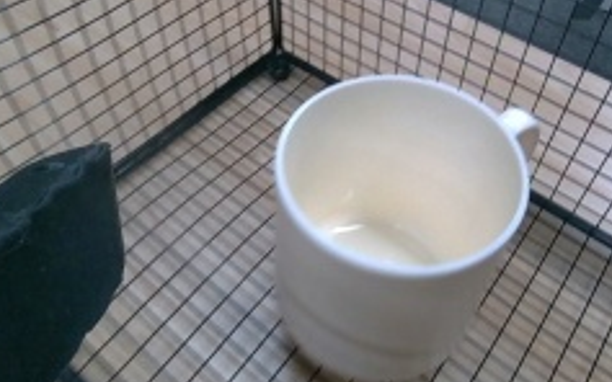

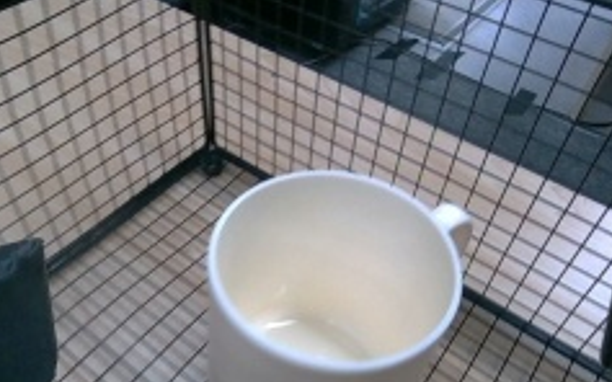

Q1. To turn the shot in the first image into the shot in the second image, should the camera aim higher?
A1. yes

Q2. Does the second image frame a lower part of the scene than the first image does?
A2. no

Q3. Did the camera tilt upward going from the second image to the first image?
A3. no

